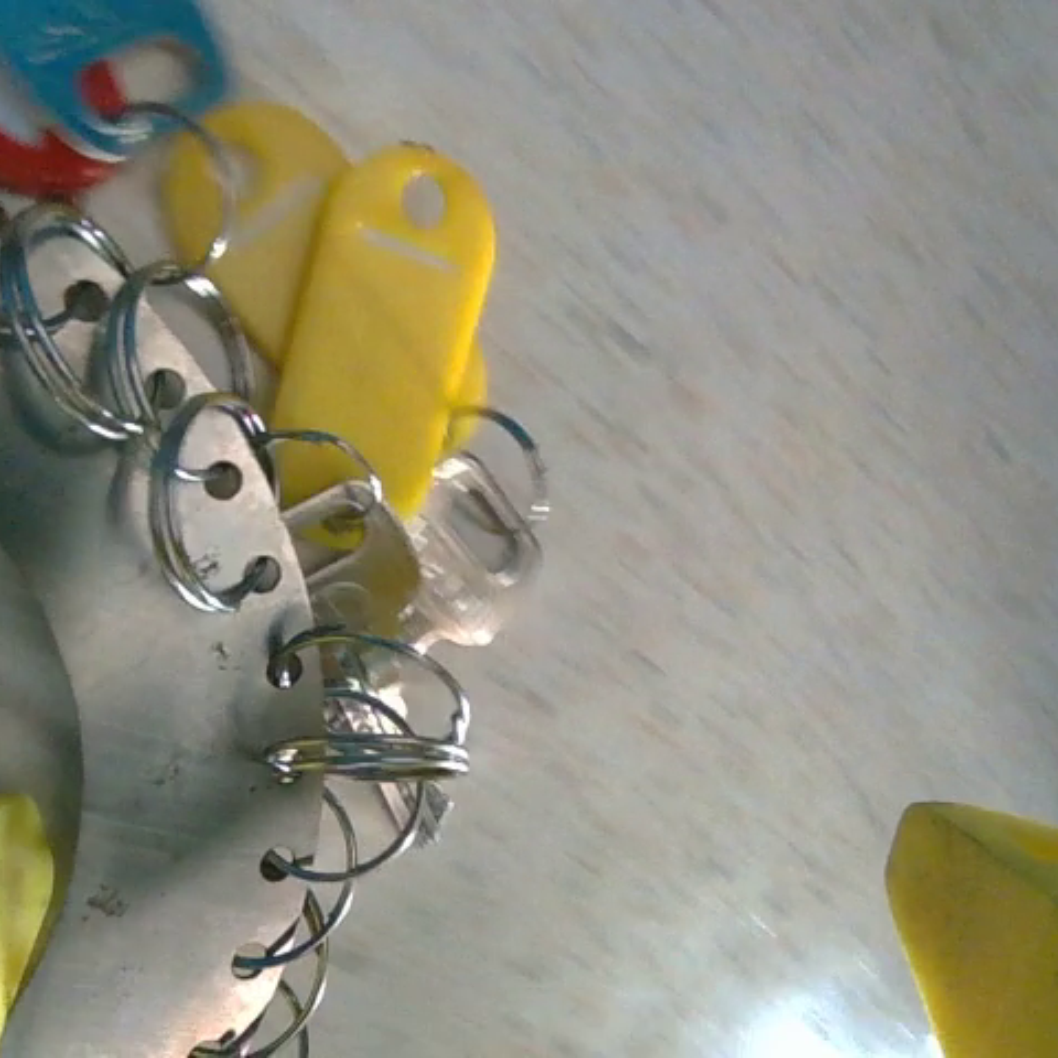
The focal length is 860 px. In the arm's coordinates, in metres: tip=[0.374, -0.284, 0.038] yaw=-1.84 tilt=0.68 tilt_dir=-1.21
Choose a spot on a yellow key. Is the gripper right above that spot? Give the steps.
Yellow key: at (395, 285)
Going straight down, the gripper lands at: (395, 794)
Offset right in the picture ≈ 0.002 m
Offset up in the picture ≈ 0.062 m
Picture right, in the arm's axes = (cos(yaw), sin(yaw)) = (cos(-1.84), sin(-1.84)) = (-0.266, -0.964)
Picture up, in the arm's axes = (-sin(yaw), cos(yaw)) = (0.964, -0.266)
Move = offset right × picture right + offset up × picture up = 0.002 × (-0.266, -0.964) + 0.062 × (0.964, -0.266) = (0.059, -0.018) m
Goal = tip + move = (0.374, -0.284) + (0.059, -0.018) = (0.433, -0.302) m
Length of the move = √(0.059² + (-0.018)²) = 0.062 m
Lined up (within 0.02 m)? 0.062 ≥ 0.02, so no
